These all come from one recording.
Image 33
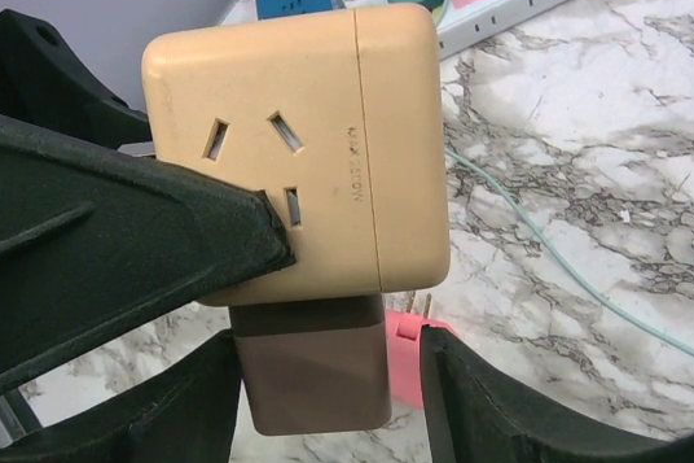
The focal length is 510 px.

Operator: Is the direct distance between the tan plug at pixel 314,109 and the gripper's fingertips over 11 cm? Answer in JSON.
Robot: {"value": false}
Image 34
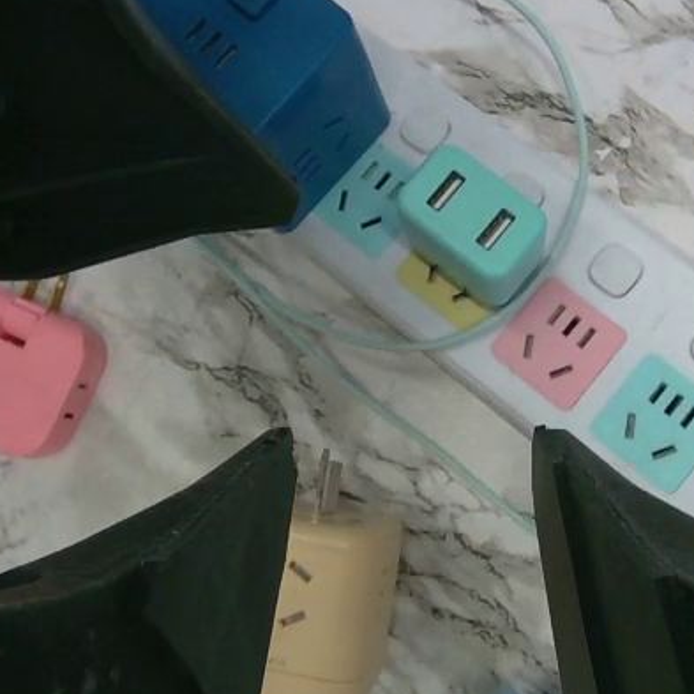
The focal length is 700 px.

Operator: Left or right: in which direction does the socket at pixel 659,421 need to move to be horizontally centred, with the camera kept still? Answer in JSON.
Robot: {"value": "left"}
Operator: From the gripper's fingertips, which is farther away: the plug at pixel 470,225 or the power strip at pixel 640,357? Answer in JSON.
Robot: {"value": "power strip"}
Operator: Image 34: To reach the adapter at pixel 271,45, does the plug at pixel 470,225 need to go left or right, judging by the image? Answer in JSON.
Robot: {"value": "left"}
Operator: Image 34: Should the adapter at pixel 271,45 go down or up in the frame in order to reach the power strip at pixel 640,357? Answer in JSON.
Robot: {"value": "down"}
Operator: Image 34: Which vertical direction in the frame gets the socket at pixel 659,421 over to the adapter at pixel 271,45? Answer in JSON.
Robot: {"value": "up"}
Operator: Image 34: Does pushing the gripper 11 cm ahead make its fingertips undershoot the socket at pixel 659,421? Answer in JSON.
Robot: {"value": false}
